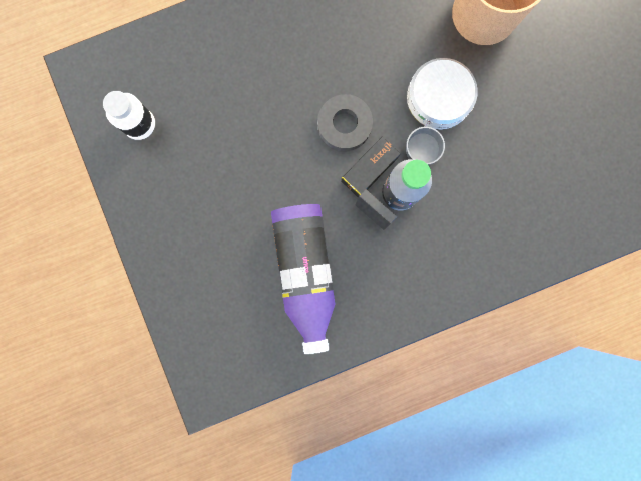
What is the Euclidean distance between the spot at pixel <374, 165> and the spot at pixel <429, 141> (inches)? 3.3
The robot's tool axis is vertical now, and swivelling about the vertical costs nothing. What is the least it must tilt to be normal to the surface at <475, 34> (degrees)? 87
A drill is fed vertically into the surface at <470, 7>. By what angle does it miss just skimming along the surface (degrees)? 3
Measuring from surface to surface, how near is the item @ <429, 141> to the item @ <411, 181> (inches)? 0.6
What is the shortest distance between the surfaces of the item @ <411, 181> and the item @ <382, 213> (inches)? 0.6
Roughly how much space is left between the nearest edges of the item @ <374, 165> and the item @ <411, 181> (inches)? 0.4
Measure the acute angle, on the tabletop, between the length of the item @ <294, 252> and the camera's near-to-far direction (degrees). 9
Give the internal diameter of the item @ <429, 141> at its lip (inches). 1.8
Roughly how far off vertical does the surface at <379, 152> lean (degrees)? 90
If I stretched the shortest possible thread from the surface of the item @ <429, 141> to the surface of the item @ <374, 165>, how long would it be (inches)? 0.4
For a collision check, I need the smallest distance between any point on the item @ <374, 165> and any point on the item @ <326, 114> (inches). 0.5
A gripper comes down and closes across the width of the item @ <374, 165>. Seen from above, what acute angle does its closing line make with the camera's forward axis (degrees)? 46
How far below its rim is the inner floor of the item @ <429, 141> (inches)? 0.8
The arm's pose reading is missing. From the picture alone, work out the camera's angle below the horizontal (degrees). 86
